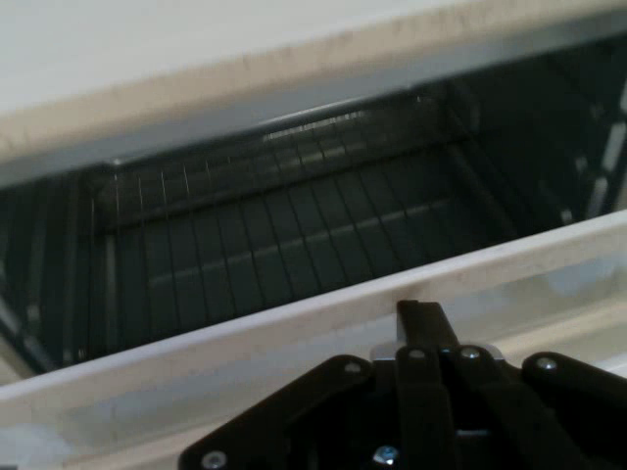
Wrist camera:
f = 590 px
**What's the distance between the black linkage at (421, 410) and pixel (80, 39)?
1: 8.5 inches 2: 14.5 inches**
1: 8.5 inches

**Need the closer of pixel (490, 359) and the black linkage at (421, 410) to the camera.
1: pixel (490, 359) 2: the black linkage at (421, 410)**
2: the black linkage at (421, 410)

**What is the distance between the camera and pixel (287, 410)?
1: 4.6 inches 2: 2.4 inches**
1: 4.6 inches

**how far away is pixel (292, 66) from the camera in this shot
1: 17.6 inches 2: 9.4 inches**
2: 9.4 inches

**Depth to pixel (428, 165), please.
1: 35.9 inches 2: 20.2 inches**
2: 20.2 inches

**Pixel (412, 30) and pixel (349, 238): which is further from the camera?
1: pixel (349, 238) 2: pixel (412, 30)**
1: pixel (349, 238)

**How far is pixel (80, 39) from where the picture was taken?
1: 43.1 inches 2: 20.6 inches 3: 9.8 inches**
3: 9.8 inches

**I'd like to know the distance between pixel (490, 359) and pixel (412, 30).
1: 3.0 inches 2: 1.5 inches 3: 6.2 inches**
3: 6.2 inches

